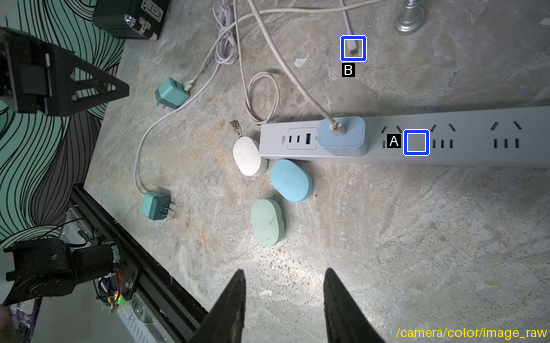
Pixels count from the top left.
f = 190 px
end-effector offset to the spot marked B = Right 94 mm, up 108 mm and forward 232 mm.
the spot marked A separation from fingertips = 180 mm.
